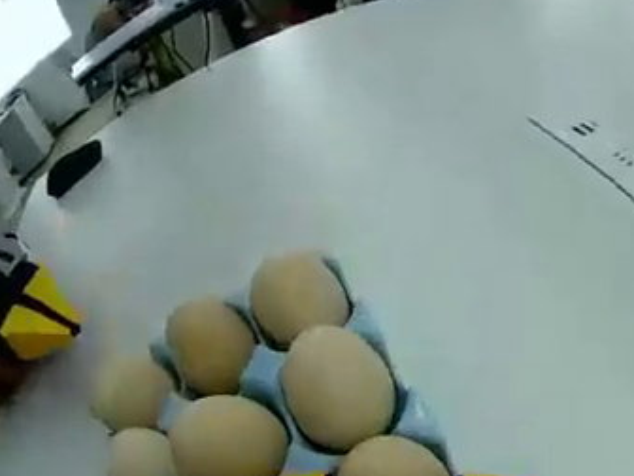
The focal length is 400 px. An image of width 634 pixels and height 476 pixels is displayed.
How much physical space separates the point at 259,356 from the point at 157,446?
0.058 metres

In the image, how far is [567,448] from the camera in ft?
0.394

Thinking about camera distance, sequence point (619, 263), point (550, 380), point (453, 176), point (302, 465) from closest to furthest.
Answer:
point (302, 465) < point (550, 380) < point (619, 263) < point (453, 176)

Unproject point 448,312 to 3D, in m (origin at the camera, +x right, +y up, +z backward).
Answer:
(0.063, -0.036, -0.181)

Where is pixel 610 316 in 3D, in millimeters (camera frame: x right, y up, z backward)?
(139, -34, -149)

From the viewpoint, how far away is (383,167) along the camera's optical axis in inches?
10.58

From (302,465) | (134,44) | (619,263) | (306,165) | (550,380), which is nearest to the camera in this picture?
(302,465)

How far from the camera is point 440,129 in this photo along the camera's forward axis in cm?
28.1

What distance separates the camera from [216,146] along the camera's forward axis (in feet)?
1.212

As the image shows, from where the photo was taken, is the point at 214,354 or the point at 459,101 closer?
the point at 214,354

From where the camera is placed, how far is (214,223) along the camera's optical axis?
28.6 cm

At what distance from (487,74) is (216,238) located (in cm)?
27.6

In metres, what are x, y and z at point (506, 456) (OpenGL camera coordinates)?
(0.074, -0.087, -0.128)

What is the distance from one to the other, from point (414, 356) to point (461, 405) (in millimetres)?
32

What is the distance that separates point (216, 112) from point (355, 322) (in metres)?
0.355

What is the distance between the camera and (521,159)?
236 mm

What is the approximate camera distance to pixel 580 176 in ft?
0.697

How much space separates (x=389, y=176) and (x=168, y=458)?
20.9 cm

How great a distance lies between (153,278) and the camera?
10.63 inches

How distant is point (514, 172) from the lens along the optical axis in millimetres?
231

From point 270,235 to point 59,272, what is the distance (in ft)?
0.790

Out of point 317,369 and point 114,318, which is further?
point 114,318

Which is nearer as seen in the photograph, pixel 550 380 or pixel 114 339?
pixel 550 380
